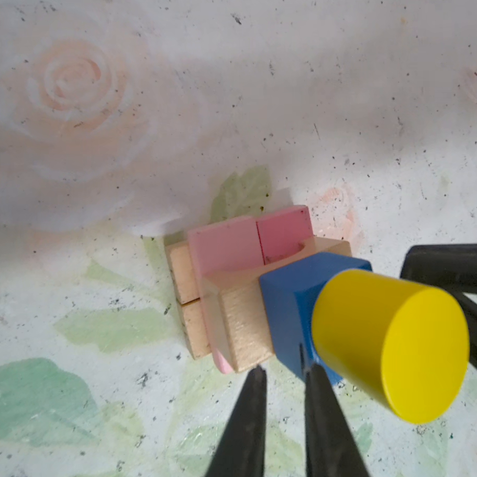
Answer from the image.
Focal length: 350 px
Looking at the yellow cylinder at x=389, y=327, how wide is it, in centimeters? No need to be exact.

3 cm

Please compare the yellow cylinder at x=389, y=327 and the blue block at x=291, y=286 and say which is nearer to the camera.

the yellow cylinder

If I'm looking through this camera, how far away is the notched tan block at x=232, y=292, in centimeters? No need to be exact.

13 cm

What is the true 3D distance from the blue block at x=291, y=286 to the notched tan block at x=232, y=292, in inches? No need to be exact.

1 in

